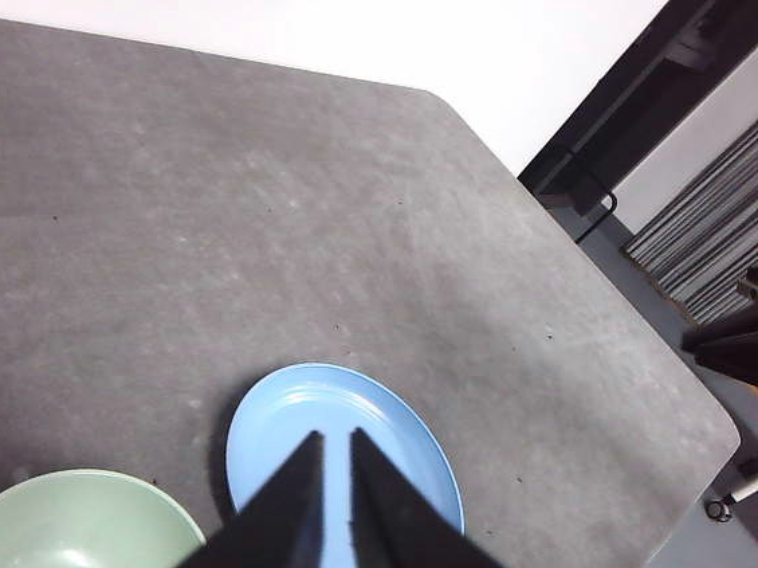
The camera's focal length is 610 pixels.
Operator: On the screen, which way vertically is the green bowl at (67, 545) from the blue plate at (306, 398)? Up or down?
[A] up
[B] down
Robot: [B] down
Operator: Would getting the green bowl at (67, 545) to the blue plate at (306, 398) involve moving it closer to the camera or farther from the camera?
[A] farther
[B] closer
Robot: [A] farther
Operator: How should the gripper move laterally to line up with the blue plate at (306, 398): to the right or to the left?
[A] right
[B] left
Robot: [B] left
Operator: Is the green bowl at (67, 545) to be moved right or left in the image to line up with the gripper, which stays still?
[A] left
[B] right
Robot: [B] right
